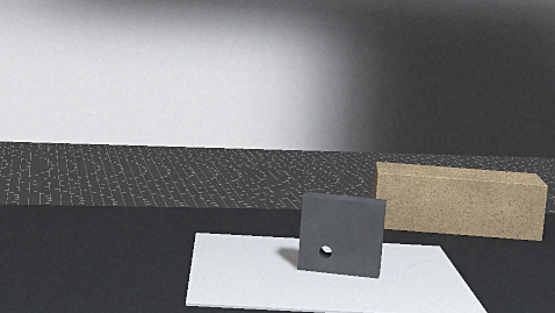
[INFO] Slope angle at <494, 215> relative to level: 90 deg
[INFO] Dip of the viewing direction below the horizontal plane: 10 deg
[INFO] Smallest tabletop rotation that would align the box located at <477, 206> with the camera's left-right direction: 3 deg
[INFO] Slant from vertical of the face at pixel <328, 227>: 0 deg
